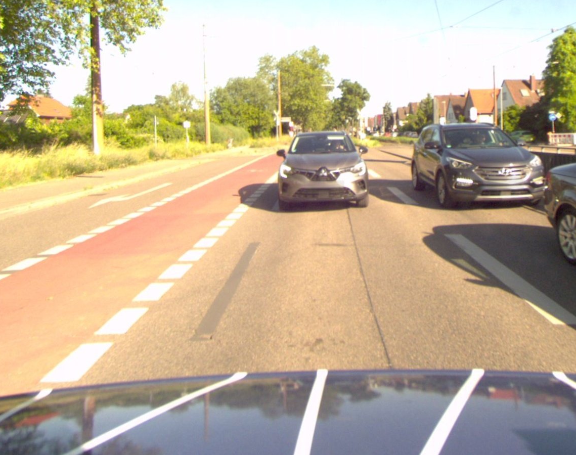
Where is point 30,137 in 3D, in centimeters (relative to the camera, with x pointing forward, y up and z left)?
(3566, 695, 1931)

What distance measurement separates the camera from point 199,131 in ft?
141

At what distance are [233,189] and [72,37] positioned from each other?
8.20 meters

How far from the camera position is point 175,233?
27.3ft

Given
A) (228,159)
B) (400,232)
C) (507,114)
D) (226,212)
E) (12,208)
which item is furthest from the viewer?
(507,114)

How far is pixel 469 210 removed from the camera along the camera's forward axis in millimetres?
8986

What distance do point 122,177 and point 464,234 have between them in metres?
14.3

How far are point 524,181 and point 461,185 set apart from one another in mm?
1106

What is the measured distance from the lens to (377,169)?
19020mm

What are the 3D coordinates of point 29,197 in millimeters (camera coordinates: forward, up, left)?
(12865, 880, 6822)

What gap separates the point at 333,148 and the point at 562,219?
6.20 meters

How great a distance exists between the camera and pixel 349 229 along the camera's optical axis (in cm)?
783

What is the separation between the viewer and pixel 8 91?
60.3 feet

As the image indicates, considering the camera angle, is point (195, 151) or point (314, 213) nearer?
point (314, 213)

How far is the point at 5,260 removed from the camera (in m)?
7.16

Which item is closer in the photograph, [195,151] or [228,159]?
[228,159]

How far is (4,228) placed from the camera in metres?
9.57

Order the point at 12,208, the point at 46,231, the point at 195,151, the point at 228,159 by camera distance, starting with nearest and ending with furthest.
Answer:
the point at 46,231 → the point at 12,208 → the point at 228,159 → the point at 195,151

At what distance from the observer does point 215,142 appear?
141 ft

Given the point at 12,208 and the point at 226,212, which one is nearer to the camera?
the point at 226,212

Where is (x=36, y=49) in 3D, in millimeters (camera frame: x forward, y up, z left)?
(15702, 6161, 8640)

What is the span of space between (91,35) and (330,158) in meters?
17.0

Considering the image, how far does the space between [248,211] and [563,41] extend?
147 ft
